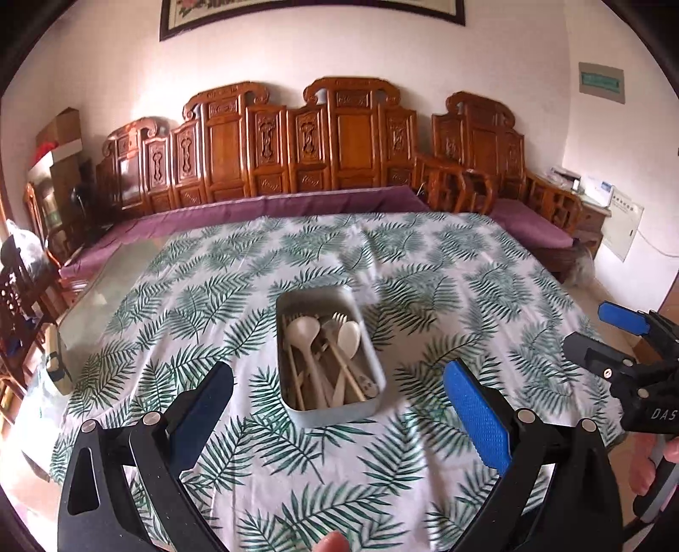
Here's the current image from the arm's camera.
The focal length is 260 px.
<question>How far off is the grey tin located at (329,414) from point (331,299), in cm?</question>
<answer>20.4 cm</answer>
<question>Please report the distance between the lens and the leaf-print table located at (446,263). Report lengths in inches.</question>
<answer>22.4 in</answer>
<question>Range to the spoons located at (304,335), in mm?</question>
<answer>362 mm</answer>
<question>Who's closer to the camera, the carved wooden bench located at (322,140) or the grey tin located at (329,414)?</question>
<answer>the grey tin</answer>
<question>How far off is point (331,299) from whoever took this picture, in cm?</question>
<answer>43.1 cm</answer>
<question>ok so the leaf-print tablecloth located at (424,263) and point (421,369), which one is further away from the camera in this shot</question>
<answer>the leaf-print tablecloth located at (424,263)</answer>
